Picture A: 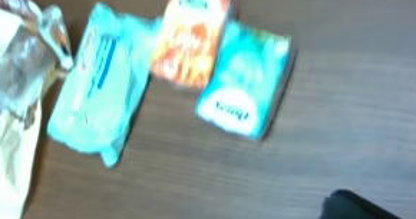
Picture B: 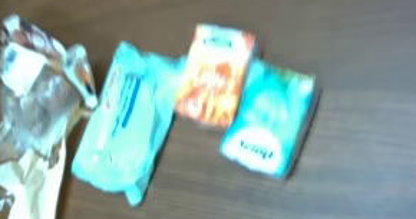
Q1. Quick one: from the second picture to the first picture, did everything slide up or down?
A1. Up

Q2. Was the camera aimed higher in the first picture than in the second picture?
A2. No

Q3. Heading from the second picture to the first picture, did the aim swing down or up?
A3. Down

